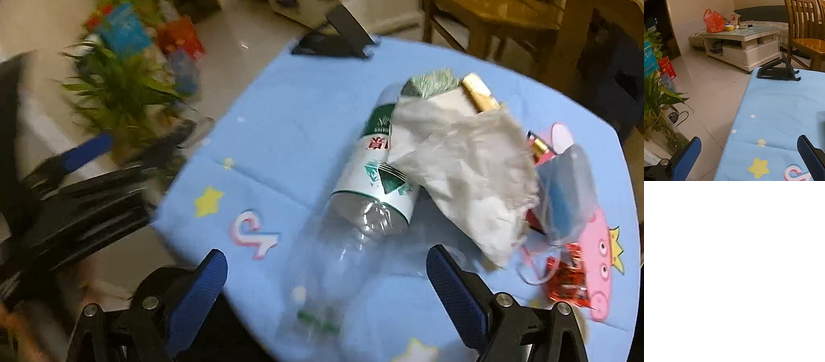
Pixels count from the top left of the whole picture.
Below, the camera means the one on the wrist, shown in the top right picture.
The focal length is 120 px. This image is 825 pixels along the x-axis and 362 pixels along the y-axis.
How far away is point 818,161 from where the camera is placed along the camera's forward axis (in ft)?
0.179

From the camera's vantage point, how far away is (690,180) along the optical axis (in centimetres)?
47.9

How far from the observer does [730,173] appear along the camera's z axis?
6.80 inches

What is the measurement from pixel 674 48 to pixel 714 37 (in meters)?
2.096

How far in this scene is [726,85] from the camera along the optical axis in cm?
122.7

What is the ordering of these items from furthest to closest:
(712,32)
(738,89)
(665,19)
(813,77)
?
(665,19) > (712,32) > (738,89) > (813,77)

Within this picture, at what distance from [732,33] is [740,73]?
495 mm

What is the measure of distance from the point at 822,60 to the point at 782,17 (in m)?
1.851

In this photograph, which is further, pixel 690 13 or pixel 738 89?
pixel 690 13

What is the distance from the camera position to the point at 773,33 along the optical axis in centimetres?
124.6

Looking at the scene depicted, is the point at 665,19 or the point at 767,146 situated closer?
the point at 767,146

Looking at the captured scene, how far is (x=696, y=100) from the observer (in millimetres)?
1134

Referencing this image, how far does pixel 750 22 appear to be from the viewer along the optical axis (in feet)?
7.933

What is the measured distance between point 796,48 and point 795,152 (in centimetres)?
90.8

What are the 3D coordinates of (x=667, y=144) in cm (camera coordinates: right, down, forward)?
(-37.9, 27.8, 52.1)

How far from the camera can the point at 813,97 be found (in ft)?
0.893

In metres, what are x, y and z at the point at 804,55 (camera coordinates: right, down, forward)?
(0.965, -0.528, 1.410)

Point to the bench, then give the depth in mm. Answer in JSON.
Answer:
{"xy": [818, 46], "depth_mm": 693}
